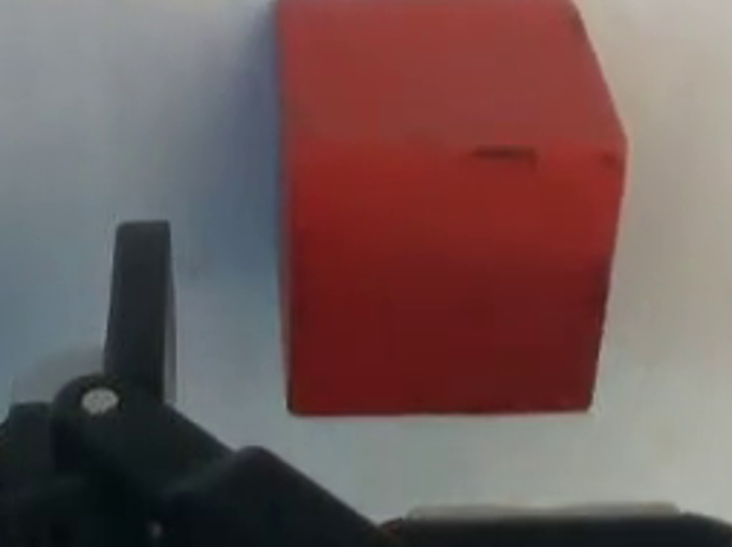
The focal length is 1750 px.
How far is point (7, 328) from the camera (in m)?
0.327
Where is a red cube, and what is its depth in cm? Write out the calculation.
Position in the image: (447, 189)
Opposite edges: (281, 205), (623, 199)
Apparent size = sqrt((623 - 281)**2 + (205 - 199)**2) = 342 px
Physical size ~ 4.9 cm
Distance = focal length * physical size / apparent size = 1750 * 4.9 / 342 = 25.1 cm
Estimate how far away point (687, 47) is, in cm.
29.5
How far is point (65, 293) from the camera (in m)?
0.323
